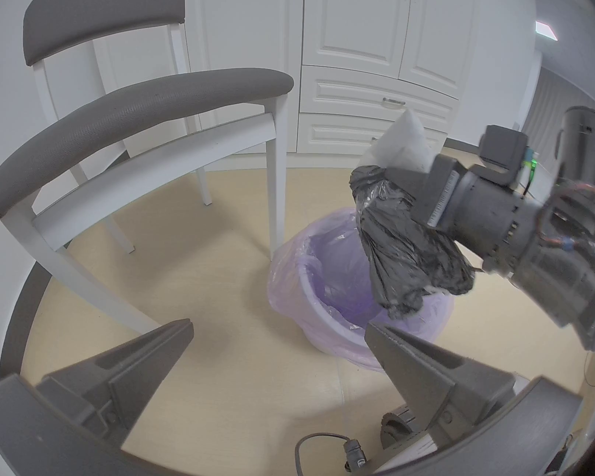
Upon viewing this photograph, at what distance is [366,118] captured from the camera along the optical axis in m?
0.708

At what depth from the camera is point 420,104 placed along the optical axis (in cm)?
66.0

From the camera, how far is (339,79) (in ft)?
1.886

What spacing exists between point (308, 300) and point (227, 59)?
773 millimetres

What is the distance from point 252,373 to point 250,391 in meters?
0.039

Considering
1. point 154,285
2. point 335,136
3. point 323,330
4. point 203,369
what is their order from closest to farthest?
point 323,330
point 203,369
point 154,285
point 335,136

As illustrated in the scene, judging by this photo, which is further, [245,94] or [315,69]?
[315,69]

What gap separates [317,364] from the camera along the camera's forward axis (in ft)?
1.212

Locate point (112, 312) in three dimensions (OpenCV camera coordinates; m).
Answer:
(-0.252, 0.108, 0.181)

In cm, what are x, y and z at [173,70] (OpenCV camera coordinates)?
(-43.2, -60.7, 45.0)

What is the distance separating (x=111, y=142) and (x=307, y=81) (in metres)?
0.717

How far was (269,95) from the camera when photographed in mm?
189

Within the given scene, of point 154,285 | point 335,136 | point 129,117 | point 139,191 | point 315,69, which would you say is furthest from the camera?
point 335,136

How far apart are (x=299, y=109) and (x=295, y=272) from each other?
2.240 ft

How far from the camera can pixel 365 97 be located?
0.635 m

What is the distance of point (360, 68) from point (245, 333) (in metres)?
0.933

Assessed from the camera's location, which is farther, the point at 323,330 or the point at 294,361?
the point at 294,361

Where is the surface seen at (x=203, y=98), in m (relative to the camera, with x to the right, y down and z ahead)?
(-0.082, -0.127, 0.134)

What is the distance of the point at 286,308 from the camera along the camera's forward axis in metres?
0.261

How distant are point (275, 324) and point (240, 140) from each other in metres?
0.384

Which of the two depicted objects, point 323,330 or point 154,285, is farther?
point 154,285

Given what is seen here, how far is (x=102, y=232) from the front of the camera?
52.5 cm

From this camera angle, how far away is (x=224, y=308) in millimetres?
429
